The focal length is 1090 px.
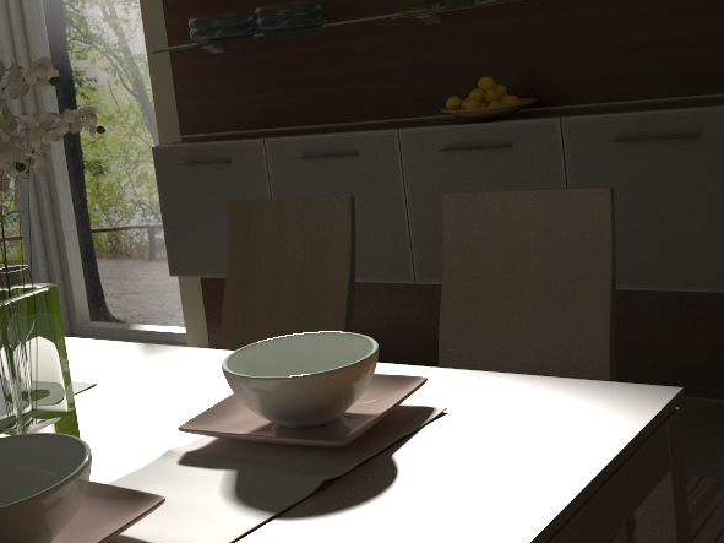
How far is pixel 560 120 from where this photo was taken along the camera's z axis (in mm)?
3544

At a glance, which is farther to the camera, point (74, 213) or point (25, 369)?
point (74, 213)

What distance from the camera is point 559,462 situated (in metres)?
1.40

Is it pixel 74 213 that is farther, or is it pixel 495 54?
pixel 74 213

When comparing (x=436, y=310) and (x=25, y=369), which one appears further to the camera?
(x=436, y=310)

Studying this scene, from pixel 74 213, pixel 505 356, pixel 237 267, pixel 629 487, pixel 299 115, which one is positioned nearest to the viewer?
pixel 629 487

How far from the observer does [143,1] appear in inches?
193

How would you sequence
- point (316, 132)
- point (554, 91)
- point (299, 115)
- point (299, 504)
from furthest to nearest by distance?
point (299, 115) → point (316, 132) → point (554, 91) → point (299, 504)

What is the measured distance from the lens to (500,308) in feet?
7.16

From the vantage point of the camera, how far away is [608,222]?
2.08m

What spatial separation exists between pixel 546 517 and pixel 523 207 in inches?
39.7

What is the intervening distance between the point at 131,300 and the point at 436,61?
7.46 ft

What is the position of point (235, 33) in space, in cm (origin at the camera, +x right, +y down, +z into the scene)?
(-51, -96, 431)

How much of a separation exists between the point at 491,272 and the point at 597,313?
0.76 ft

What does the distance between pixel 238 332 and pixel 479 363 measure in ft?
2.04

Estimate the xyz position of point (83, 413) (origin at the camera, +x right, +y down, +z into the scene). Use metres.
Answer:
(-0.46, 0.24, 1.81)

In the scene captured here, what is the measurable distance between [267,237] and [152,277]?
3050 millimetres

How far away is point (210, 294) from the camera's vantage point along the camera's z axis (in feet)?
16.5

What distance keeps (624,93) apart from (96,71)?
2765 millimetres

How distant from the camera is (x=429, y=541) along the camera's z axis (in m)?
1.23

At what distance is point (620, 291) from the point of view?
394cm

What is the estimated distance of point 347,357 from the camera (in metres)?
1.69

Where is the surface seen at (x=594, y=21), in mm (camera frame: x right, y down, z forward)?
(802, -863, 3751)
